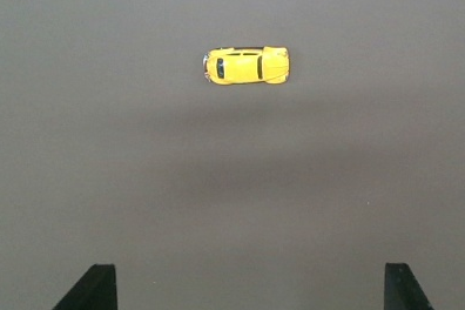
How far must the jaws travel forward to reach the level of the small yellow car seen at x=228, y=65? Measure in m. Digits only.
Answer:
0.414
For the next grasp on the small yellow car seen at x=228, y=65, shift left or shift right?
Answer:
left
